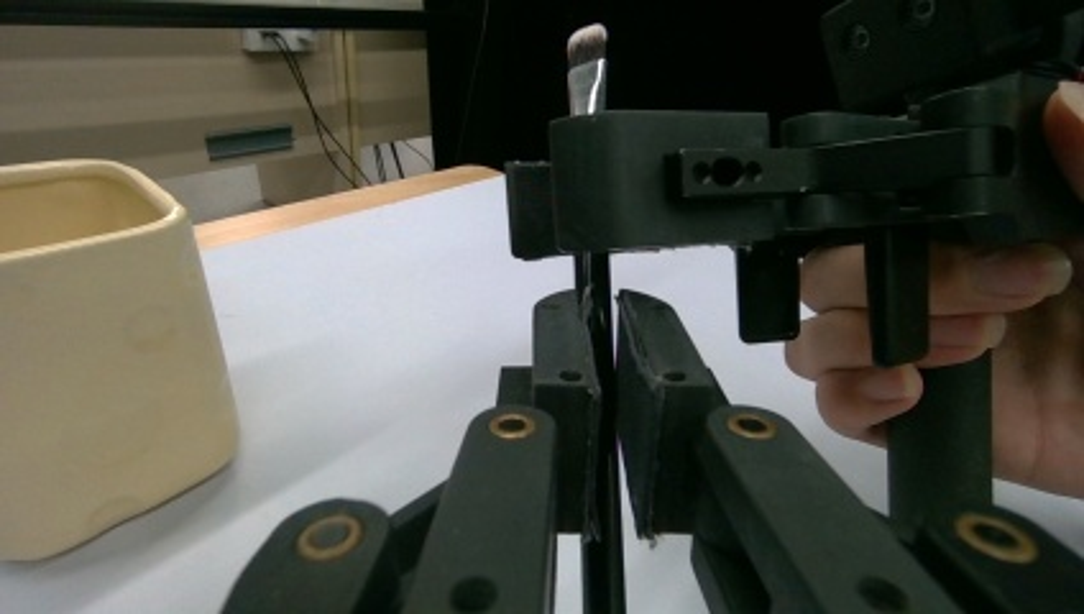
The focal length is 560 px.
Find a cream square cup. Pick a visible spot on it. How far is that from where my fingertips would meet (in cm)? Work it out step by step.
Where the fingertips would meet: pixel (590, 344), depth ≈ 11.4 cm
Cream square cup: pixel (118, 413), depth ≈ 17.5 cm
Forward = object depth - fingertip depth = 17.5 - 11.4 = 6.1 cm
Right of the fingertips ≈ -14.5 cm
Down from the fingertips ≈ 2.6 cm
Straight-line distance = sqrt(forward^2 + right^2 + down^2) = sqrt(6.1^2 + (-14.5)^2 + 2.6^2) = 15.9 cm
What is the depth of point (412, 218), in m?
0.46
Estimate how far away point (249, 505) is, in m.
0.21
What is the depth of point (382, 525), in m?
0.06
